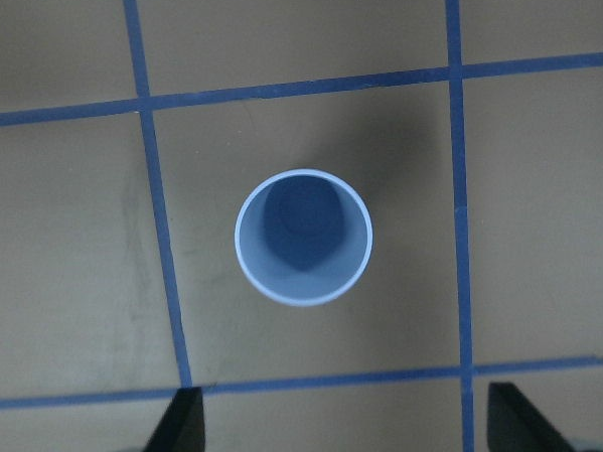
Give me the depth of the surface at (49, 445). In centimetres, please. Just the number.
41.9

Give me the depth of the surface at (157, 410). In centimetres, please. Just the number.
40.8

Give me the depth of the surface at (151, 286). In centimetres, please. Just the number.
38.6

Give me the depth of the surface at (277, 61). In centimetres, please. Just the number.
34.8

